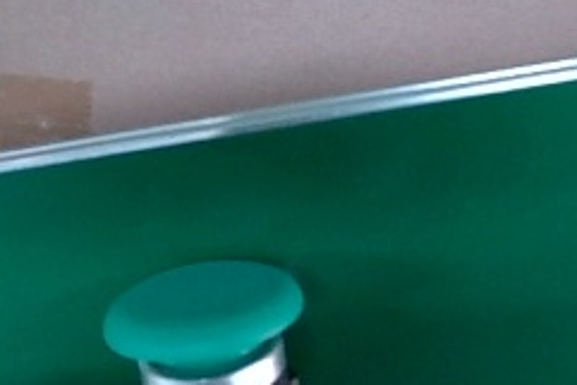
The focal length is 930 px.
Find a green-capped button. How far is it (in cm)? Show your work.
Position in the image: (192, 321)
Endpoints: (106, 318), (295, 318)
Apparent size = 295 - 106 = 189 px
True size ≈ 3.8 cm
Depth = focal length · true size / apparent size = 930 · 3.8 / 189 = 18.7 cm
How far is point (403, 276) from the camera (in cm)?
19.5
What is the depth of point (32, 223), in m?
0.20
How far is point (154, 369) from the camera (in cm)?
17.4
